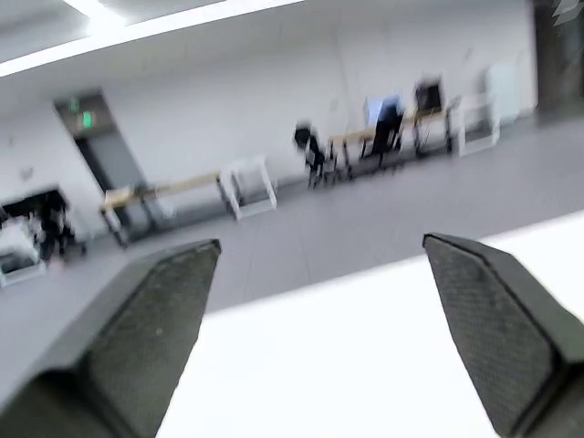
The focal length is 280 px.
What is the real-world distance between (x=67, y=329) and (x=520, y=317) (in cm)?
8.9

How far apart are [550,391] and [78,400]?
0.274ft

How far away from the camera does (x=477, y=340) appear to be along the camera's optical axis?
0.07m

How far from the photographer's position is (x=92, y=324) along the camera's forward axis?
5.3 centimetres

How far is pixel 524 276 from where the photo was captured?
0.06 metres

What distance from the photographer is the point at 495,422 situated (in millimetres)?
63

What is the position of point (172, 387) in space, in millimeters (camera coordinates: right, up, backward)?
(-32, -39, -70)

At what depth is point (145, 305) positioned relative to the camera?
61 mm

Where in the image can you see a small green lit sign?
(86, 119)

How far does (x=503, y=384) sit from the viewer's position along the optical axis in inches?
2.39

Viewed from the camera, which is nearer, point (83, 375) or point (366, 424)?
point (83, 375)

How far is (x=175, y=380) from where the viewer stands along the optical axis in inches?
2.78

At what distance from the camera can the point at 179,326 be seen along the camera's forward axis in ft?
0.24

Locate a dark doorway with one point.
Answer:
(114, 169)

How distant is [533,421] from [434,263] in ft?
0.15

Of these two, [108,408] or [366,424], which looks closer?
[108,408]

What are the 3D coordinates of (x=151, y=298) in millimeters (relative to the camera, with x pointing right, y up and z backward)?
(-34, -15, -63)

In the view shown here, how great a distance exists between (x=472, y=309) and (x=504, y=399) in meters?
0.02
